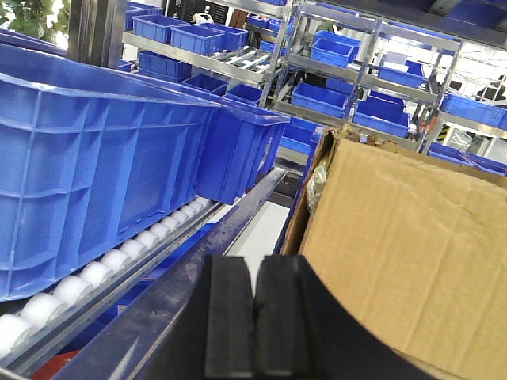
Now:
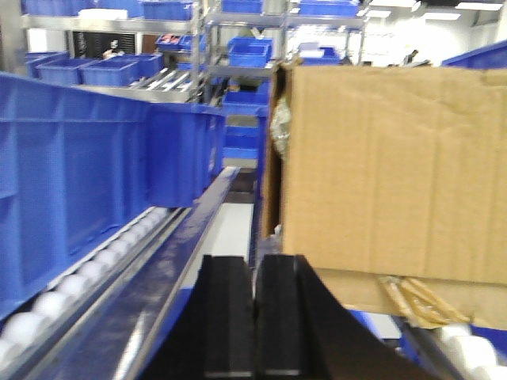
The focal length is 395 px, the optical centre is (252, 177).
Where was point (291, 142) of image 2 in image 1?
[320, 202]
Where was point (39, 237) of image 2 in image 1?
[99, 219]
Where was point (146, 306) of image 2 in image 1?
[165, 306]
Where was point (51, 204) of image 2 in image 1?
[114, 193]
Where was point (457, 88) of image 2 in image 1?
[483, 200]
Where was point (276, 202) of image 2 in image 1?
[297, 243]
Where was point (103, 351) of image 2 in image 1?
[124, 338]
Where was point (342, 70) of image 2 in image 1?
[383, 154]
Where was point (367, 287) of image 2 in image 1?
hidden
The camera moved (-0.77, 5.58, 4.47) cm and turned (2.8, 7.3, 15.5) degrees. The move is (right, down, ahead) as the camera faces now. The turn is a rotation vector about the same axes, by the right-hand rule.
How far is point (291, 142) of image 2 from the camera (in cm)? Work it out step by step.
In image 1: (320, 202)
Lens distortion: small
Without the rotation = (320, 202) rotated by (-2.8, -7.3, -15.5) degrees = (276, 209)
Disparity in y = 209 - 142 = 67 px
Pixels from centre = 209 - 177 = 32 px
Depth = (focal length * move down - pixels from centre * move ahead) / disparity = (395 * 5.58 - 32 * 4.47) / 67 = (2204.1 - 143.04) / 67 = 2061.06 / 67 = 30.8 cm
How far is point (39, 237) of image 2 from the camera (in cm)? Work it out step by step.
In image 1: (99, 219)
Lens distortion: small
Without the rotation = (99, 219) rotated by (-2.8, -7.3, -15.5) degrees = (58, 291)
Disparity in y = 291 - 237 = 54 px
Pixels from centre = 291 - 177 = 114 px
Depth = (focal length * move down - pixels from centre * move ahead) / disparity = (395 * 5.58 - 114 * 4.47) / 54 = (2204.1 - 509.58) / 54 = 1694.52 / 54 = 31.4 cm
